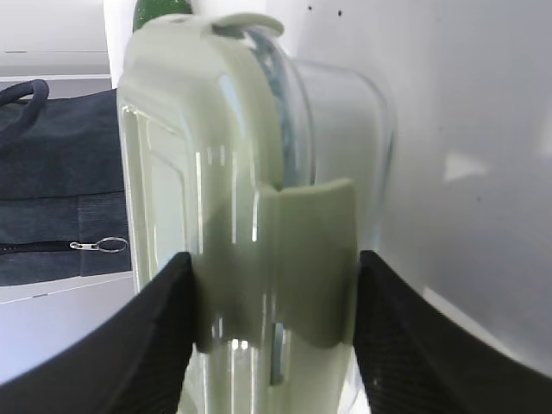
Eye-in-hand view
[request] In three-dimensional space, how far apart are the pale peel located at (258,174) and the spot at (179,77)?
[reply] Not in the image
